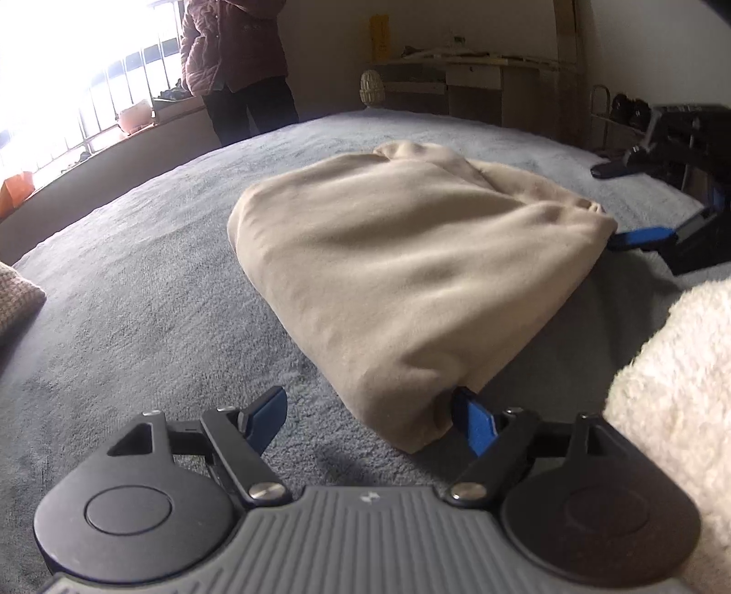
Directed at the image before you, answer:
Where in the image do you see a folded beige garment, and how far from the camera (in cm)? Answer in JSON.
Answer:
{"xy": [401, 274], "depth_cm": 16.5}

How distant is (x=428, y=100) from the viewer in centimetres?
138.8

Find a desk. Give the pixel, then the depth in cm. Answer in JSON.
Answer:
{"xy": [479, 77], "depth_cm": 106.5}

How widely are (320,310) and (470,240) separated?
0.314ft

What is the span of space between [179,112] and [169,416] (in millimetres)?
1679

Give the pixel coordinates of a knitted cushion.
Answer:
(18, 297)

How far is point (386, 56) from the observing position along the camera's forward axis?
142.4 centimetres

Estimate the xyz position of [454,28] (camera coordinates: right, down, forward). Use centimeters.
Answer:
(47.1, -155.9, 134.0)

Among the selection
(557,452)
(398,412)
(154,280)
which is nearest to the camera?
(557,452)

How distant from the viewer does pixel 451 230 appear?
7.87 inches

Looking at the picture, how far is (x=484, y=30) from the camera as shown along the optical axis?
4.028 ft

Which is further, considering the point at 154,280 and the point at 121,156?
the point at 121,156

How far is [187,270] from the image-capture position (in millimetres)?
297

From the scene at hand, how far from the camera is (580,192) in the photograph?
341 mm

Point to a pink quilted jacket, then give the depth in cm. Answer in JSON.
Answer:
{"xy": [233, 55], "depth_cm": 93.5}

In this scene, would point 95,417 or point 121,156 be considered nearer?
point 95,417

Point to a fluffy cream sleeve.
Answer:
(676, 365)

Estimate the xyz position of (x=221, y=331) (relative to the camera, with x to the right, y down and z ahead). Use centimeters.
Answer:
(-10.4, 1.4, 22.5)

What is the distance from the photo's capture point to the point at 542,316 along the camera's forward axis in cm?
15.8

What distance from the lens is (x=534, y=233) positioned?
0.190 metres

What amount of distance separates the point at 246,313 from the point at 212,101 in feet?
4.384

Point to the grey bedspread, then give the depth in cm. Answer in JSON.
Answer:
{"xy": [136, 297], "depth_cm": 27.9}

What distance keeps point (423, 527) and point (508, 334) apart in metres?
0.115
